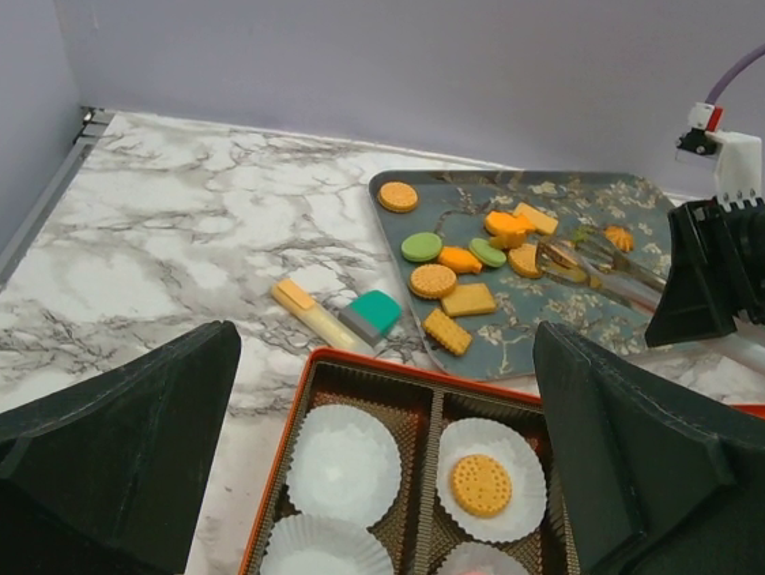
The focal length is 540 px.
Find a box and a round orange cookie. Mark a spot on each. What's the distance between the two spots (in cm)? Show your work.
Box: at (414, 401), depth ≈ 44.1 cm
Round orange cookie: at (481, 485), depth ≈ 41.1 cm
Difference in the image plane ≈ 7.7 cm
Depth difference = 44.1 - 41.1 = 3.0 cm
Total distance = √(difference in the image plane² + depth difference²) = √(7.7² + 3.0²) = 8.3 cm
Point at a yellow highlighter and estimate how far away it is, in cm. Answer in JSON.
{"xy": [287, 292], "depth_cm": 50.8}
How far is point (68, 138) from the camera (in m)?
0.646
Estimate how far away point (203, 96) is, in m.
0.681
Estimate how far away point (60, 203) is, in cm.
54.2
